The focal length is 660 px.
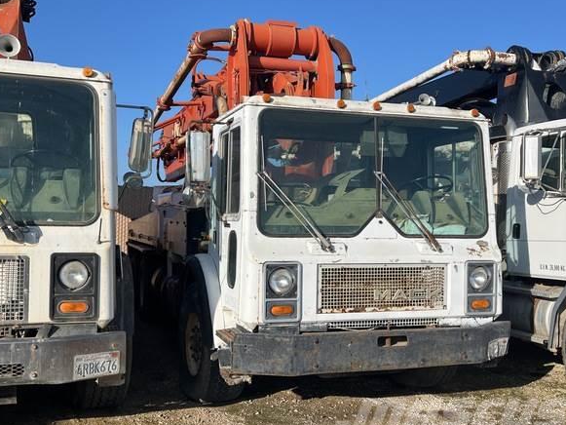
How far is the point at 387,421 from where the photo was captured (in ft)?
17.4

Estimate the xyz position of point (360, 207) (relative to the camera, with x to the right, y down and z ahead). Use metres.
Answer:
(0.62, -0.04, 5.20)

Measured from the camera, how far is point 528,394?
20.4 feet

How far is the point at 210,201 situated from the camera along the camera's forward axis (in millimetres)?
5956

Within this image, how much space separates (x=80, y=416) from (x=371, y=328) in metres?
2.43

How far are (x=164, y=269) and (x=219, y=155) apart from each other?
315cm

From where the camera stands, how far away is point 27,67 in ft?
15.1

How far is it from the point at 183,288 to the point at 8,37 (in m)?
2.93

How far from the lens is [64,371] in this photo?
422cm

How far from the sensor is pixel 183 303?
20.8 ft

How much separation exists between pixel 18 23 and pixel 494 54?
16.8 ft

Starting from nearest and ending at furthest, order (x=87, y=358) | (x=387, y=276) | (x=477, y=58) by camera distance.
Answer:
(x=87, y=358) < (x=387, y=276) < (x=477, y=58)

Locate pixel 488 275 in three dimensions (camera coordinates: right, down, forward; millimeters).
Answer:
(1664, 509, 5321)

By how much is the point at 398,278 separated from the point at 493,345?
92 centimetres

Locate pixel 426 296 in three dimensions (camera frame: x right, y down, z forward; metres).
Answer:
(1.13, 0.66, 5.19)

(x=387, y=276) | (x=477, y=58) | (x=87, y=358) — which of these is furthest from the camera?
(x=477, y=58)

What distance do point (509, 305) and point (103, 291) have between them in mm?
4612

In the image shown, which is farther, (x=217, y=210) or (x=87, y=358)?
(x=217, y=210)

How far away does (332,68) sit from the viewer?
706cm

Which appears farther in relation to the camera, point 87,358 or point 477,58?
point 477,58

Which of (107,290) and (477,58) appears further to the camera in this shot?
(477,58)

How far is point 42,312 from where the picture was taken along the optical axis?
4.32 metres

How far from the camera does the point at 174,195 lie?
8358 mm
